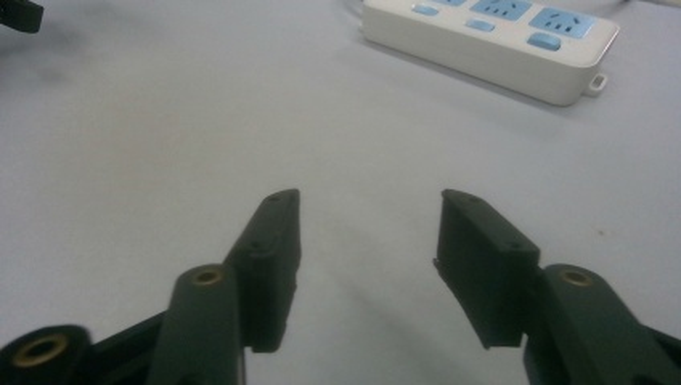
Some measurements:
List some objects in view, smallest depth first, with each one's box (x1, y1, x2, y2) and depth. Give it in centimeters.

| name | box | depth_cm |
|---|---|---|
| black plastic part | [536, 265, 681, 385] | 6.4 |
| white power strip | [363, 0, 618, 106] | 20.7 |

